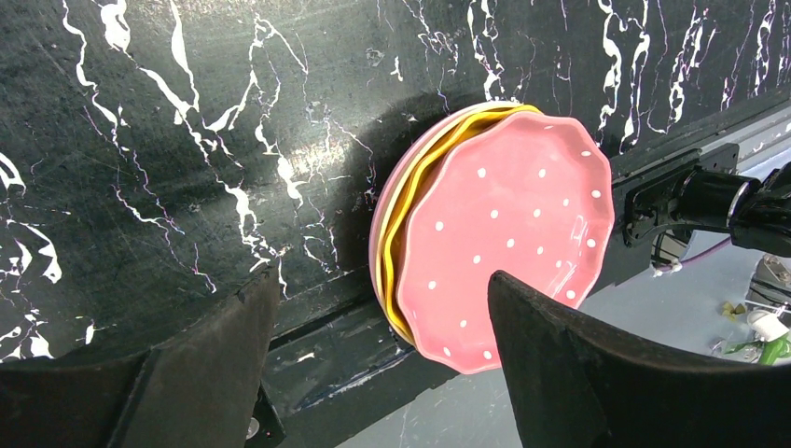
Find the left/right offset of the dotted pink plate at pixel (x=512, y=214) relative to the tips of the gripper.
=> Right 3.7 in
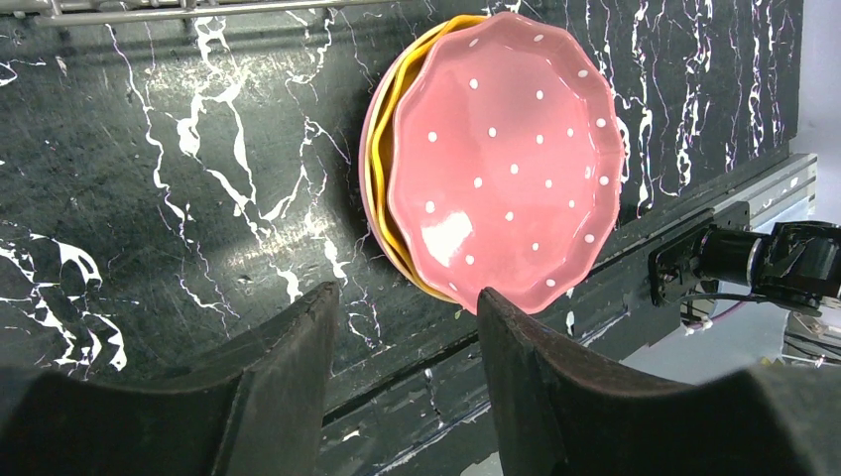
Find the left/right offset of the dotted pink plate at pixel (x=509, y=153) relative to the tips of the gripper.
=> Right 2.7 in
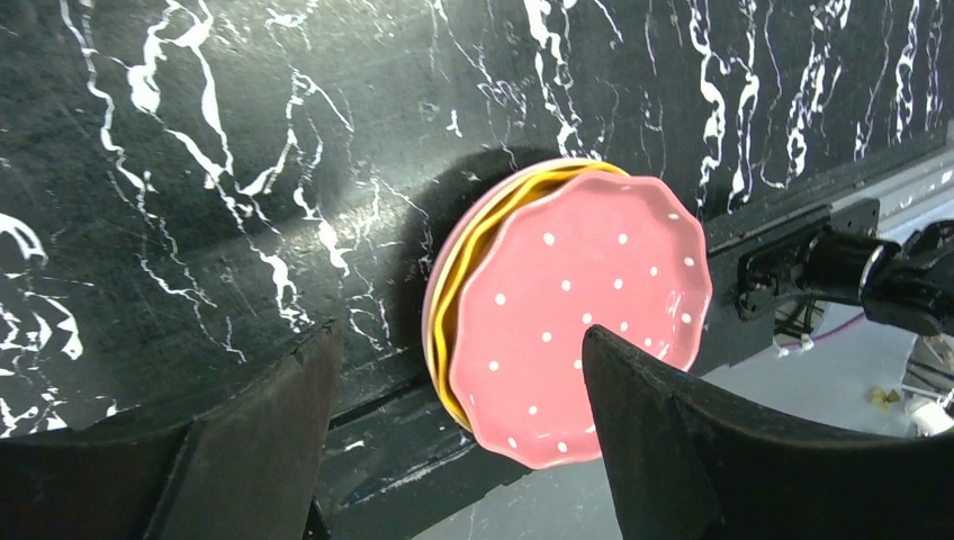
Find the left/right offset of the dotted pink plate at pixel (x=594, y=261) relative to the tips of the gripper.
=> Right 3.2 in
